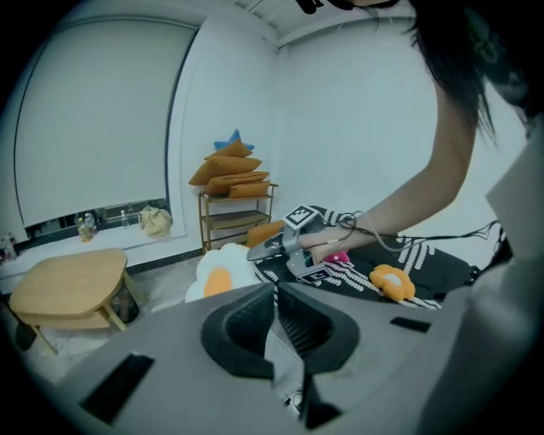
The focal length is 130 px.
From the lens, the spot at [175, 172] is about 35.3 in away.
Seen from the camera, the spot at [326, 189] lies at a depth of 43.3 in.
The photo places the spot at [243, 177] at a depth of 40.2 in.
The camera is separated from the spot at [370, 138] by 30.0 in.
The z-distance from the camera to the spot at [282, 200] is 58.2 in.
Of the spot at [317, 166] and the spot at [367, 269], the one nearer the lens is the spot at [367, 269].
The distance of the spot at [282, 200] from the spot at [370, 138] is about 41.5 in.
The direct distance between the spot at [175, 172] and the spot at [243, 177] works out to 23.4 in.
